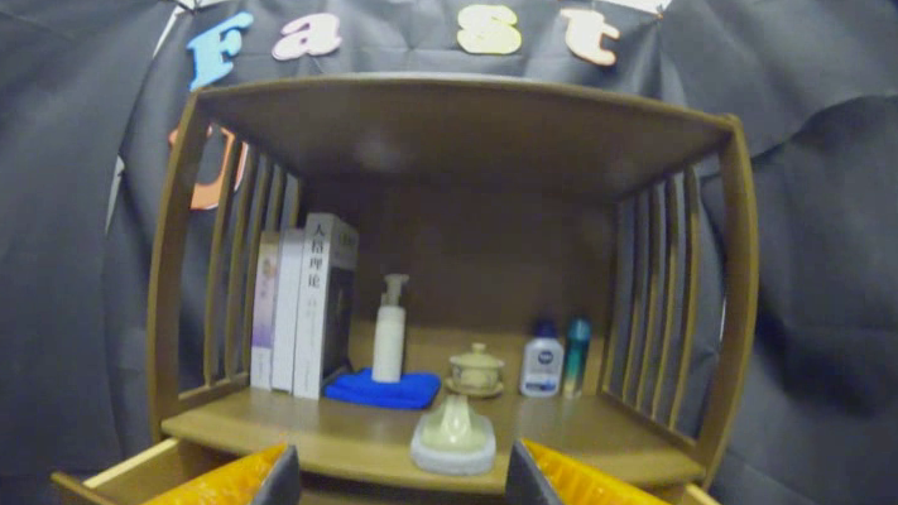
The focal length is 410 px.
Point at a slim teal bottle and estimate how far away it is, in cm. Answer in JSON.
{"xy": [577, 345], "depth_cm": 60.2}
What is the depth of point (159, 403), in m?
0.33
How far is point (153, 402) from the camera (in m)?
0.32
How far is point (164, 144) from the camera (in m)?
0.98
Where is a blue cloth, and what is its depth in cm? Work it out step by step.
Location: (408, 395)
Edge pixels: (329, 385), (437, 392)
Apparent size = √((437 − 329)² + (392 − 385)²) = 108 px
Real size ≈ 14.5 cm
Depth = focal length × real size / apparent size = 410 × 14.5 / 108 = 55.0 cm
